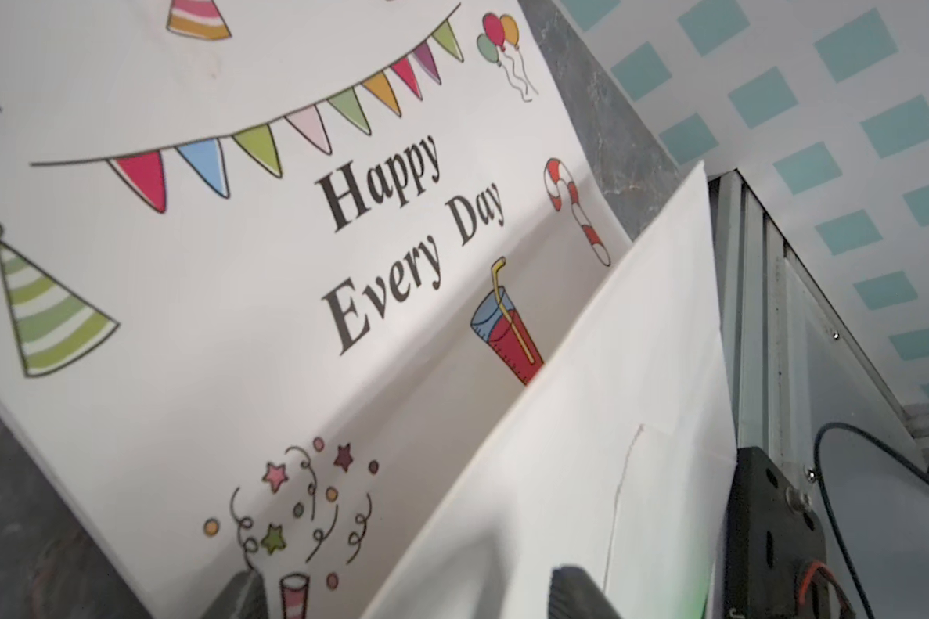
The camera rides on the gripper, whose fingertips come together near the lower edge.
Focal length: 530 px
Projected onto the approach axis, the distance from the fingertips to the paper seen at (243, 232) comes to 0.057 meters.
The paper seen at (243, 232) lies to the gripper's left.
